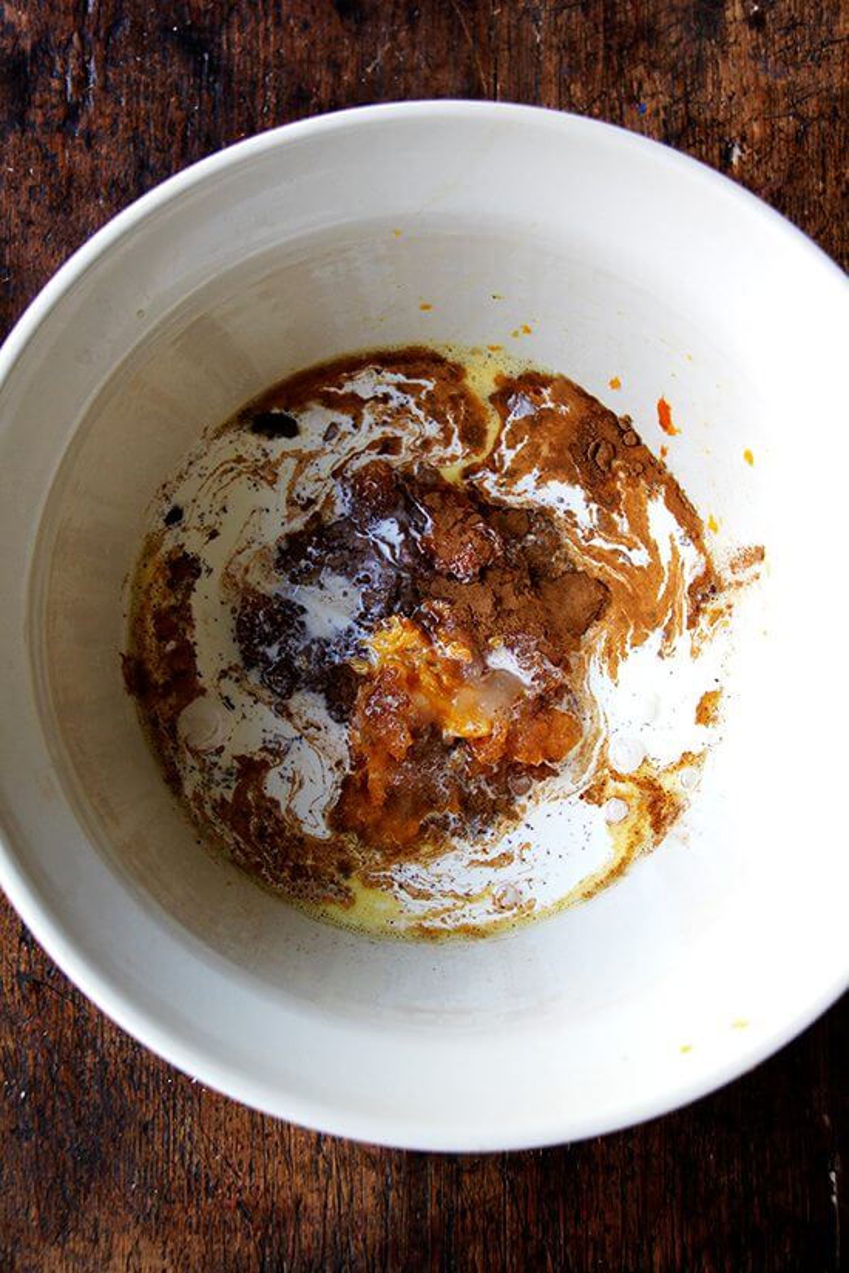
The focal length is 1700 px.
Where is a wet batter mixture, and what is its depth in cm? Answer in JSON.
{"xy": [429, 641], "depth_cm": 47.0}
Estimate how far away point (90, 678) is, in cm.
43.0
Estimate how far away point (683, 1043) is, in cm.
40.1
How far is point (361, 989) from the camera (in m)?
0.418
